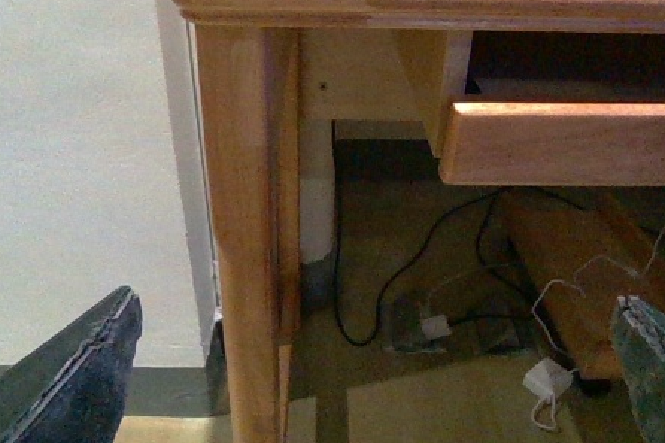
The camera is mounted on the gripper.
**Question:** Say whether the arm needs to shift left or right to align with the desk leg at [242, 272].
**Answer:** Looks like left.

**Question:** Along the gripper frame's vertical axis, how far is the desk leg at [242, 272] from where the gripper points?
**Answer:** Move the gripper 183 millimeters down.

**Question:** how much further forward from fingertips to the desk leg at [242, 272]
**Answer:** Estimated 247 millimeters.

